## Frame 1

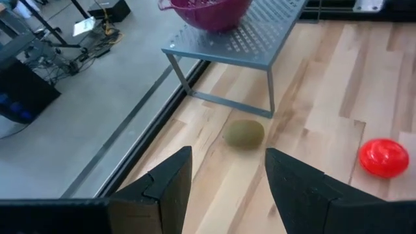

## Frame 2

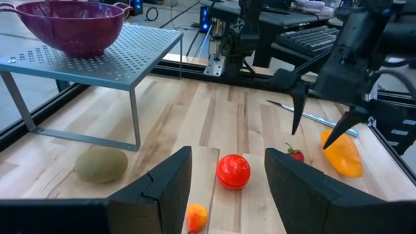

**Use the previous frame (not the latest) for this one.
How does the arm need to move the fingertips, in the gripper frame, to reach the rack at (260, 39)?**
Right: 70 mm, up: 61 mm, forward: 263 mm.

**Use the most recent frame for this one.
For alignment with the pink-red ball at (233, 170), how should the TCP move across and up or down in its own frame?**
Right: 25 mm, down: 127 mm.

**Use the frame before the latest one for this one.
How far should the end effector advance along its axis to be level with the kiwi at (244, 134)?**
227 mm.

